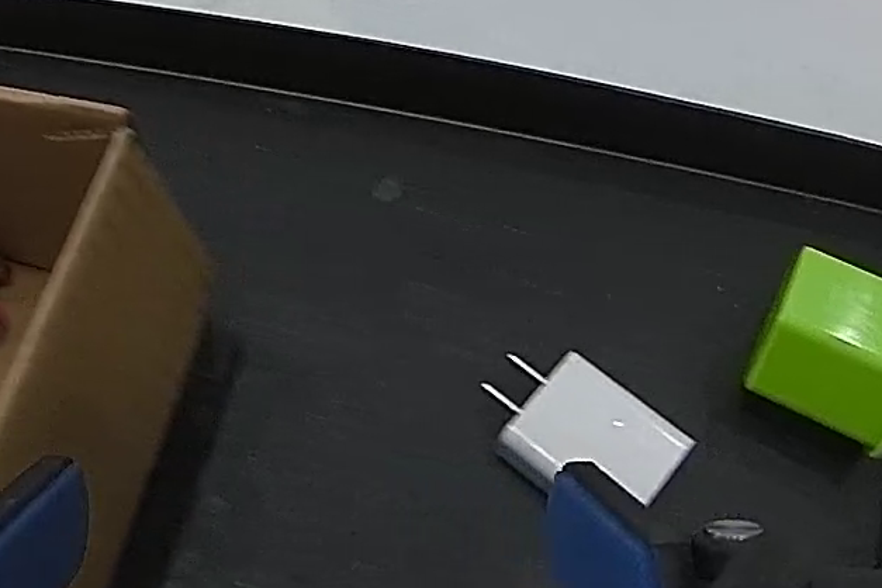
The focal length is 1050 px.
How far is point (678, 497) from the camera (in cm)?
30.6
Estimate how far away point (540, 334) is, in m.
0.34
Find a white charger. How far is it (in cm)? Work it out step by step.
Position in the image: (577, 412)
Edges: (536, 484), (613, 380)
Apparent size = sqrt((613 - 536)^2 + (484 - 380)^2) = 129 px
True size: about 3.9 cm
Depth = focal length * true size / apparent size = 1050 * 3.9 / 129 = 31.7 cm
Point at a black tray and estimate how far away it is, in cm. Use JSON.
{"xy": [335, 584], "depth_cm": 30.2}
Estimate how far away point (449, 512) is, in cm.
31.0
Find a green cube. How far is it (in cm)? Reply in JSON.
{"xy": [850, 342], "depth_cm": 27.4}
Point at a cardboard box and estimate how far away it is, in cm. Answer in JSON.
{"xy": [85, 374], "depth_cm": 24.9}
